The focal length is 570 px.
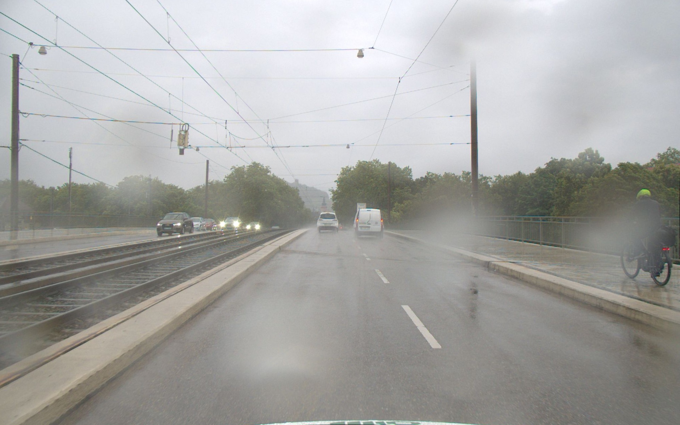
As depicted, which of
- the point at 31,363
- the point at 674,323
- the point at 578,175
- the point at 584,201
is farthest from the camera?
the point at 578,175

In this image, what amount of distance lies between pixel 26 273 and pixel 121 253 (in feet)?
22.0

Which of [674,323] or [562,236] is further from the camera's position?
[562,236]

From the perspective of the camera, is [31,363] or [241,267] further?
[241,267]

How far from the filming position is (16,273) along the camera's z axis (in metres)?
14.0

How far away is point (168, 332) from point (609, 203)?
202 ft

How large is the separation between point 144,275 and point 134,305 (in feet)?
15.8

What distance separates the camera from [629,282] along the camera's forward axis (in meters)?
11.2

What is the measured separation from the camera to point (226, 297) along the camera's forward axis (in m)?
10.3

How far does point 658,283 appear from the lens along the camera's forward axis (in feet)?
36.1

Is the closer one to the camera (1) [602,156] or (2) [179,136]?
(2) [179,136]

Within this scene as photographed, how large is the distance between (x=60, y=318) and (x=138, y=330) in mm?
2097

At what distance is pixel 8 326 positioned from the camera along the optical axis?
745 cm

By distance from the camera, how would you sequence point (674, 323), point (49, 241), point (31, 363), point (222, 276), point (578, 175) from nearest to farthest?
point (31, 363)
point (674, 323)
point (222, 276)
point (49, 241)
point (578, 175)

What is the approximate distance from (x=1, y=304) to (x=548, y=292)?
9.69 metres

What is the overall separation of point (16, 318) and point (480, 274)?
1024 cm

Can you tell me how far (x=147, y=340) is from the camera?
20.1 ft

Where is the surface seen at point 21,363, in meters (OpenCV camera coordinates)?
(-3.12, 1.42, 5.51)

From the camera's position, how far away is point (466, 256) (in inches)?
765

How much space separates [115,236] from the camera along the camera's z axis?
4183 centimetres

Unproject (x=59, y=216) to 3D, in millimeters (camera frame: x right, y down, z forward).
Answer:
(-21324, 564, 42596)

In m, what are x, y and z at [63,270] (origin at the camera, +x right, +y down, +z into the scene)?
(-6.73, 1.39, 13.64)

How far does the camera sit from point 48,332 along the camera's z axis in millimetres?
6757
